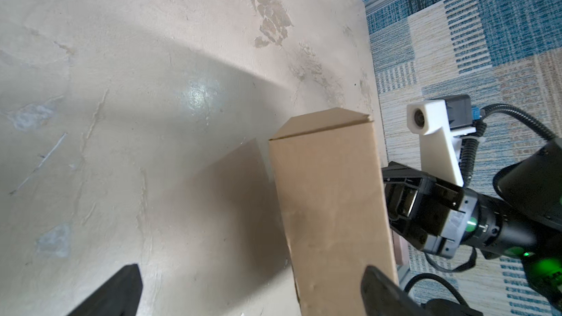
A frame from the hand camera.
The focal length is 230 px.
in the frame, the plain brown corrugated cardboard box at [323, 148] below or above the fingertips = Above
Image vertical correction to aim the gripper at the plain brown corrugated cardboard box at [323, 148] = Up
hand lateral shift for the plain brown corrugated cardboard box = Right by 38mm
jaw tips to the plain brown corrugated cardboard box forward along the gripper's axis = 48mm
